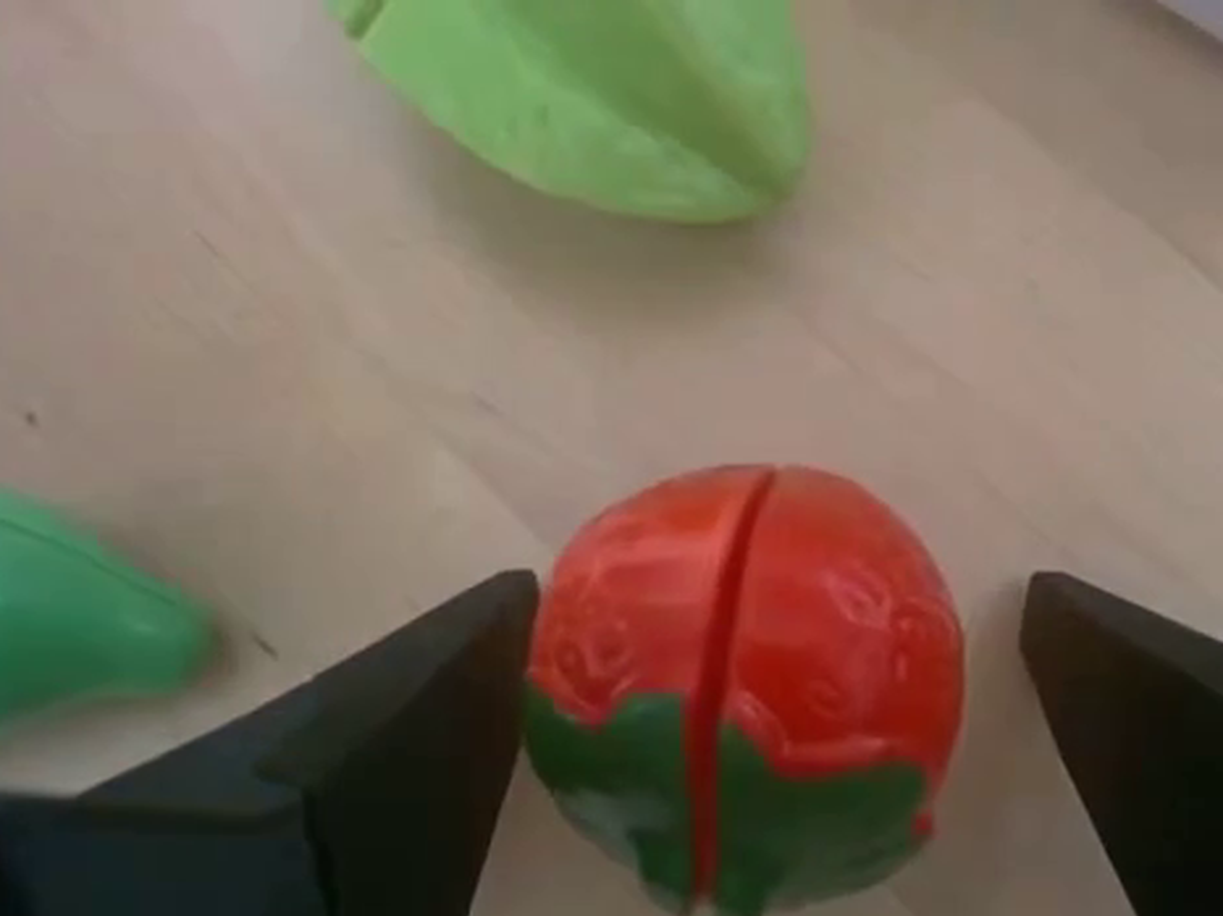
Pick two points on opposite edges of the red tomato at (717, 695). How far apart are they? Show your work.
True size ≈ 4.0 cm
Edges: (526, 695), (964, 695)
Size in pixels = 964 − 526 = 438 px
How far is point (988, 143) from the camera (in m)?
0.128
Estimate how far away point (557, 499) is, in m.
0.115
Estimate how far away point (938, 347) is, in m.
0.120
